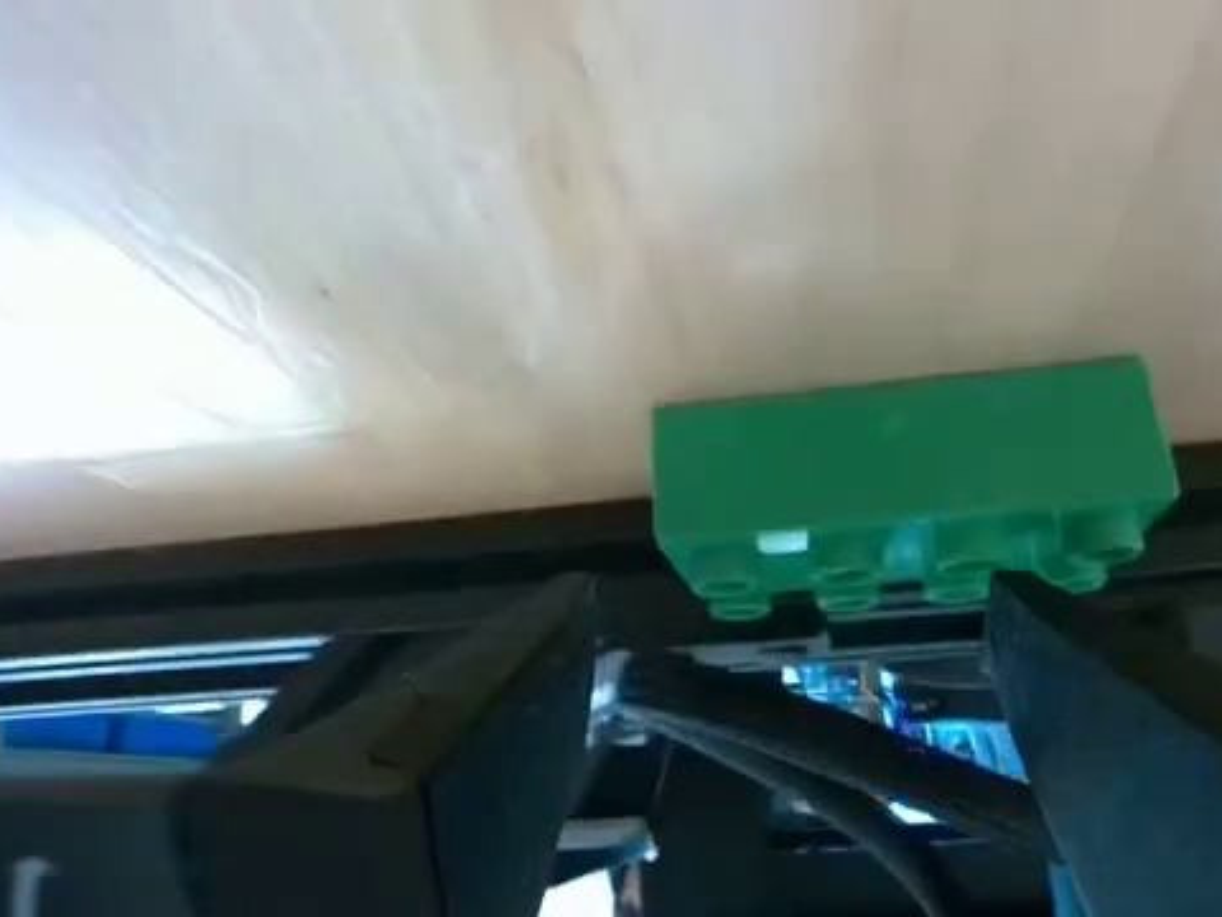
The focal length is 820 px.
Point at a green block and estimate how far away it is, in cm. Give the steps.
Position in the image: (945, 480)
Edge pixels: (654, 522), (1171, 468)
Size in pixels = sqrt((1171 - 654)^2 + (522 - 468)^2) = 520 px
True size ≈ 6.2 cm
Depth = focal length * true size / size in pixels = 820 * 6.2 / 520 = 9.8 cm
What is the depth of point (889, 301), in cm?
8.6
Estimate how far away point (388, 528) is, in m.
0.146
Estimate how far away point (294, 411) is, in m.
0.105
